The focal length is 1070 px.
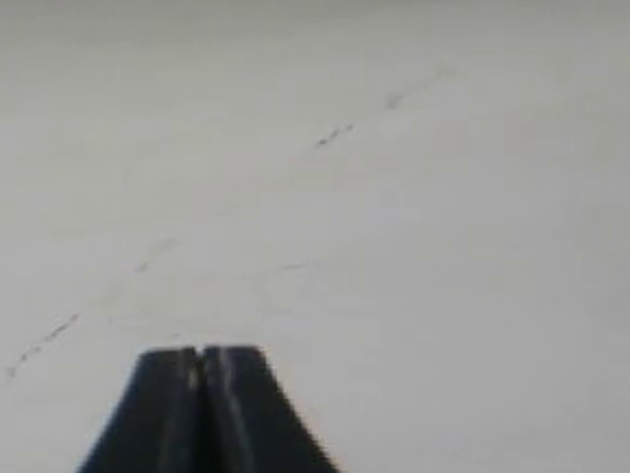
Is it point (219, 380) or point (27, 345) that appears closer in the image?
point (219, 380)

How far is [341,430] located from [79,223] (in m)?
0.125

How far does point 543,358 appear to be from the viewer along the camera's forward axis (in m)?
0.303

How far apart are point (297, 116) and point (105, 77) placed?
0.088 meters

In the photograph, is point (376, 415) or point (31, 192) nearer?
point (376, 415)

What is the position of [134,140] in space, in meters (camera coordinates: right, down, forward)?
(-0.067, -0.035, 0.392)

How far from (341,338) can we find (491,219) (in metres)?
0.062

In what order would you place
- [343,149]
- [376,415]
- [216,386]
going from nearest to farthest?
[216,386]
[376,415]
[343,149]

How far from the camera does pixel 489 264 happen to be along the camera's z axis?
1.073 feet

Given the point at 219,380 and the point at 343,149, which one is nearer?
the point at 219,380

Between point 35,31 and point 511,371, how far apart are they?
0.261 m

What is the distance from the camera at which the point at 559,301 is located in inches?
12.38

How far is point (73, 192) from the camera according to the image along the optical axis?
14.93 inches

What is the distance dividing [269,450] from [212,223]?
266mm

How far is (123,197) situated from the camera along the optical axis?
373 millimetres

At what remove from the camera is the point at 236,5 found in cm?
43.8

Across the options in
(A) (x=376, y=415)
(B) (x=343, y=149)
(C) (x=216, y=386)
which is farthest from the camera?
(B) (x=343, y=149)

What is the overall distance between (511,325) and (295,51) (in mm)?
151

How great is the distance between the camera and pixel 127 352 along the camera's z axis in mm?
327

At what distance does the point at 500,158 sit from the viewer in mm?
355

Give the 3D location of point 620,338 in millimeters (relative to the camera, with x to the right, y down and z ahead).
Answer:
(80, 27, 303)

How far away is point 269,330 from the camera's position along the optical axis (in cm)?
32.4

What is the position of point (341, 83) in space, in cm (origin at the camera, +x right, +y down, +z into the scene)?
(1.0, -5.6, 39.4)
